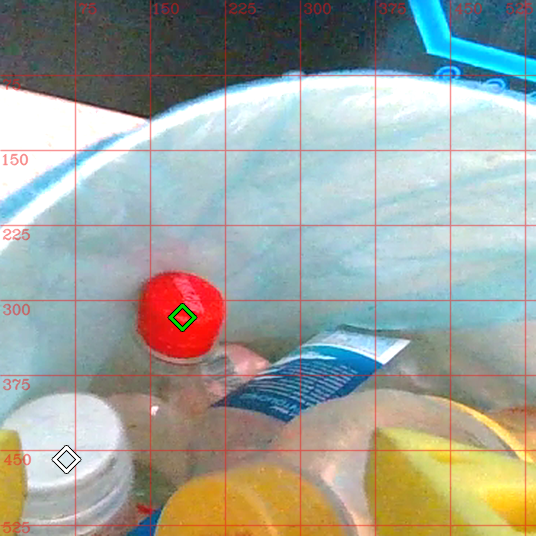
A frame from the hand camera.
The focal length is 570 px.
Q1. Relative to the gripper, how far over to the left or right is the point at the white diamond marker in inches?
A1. left 1.3 inches

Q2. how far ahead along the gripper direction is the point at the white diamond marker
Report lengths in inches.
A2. 1.7 inches

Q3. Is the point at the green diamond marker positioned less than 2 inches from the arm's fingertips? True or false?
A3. false

